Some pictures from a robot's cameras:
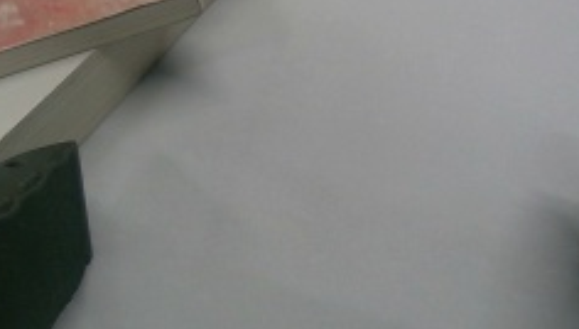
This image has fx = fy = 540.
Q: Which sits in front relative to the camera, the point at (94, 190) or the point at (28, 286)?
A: the point at (28, 286)
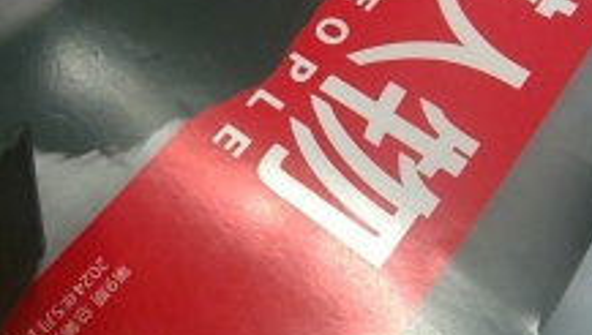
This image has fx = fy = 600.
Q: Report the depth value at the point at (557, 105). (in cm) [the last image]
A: approximately 9.2 centimetres
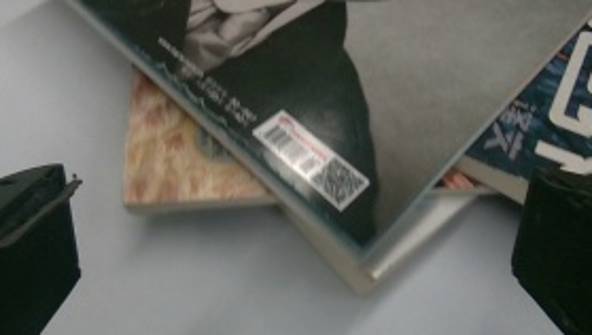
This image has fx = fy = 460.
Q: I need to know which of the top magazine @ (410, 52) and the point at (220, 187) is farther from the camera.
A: the top magazine @ (410, 52)
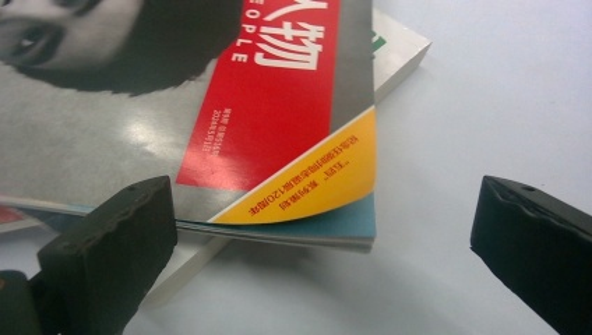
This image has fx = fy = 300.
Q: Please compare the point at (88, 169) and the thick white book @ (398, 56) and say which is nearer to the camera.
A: the point at (88, 169)
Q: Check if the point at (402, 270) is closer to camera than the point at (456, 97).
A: yes
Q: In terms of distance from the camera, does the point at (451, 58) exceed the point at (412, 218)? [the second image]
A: yes
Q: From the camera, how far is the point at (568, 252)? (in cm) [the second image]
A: approximately 8.3 centimetres
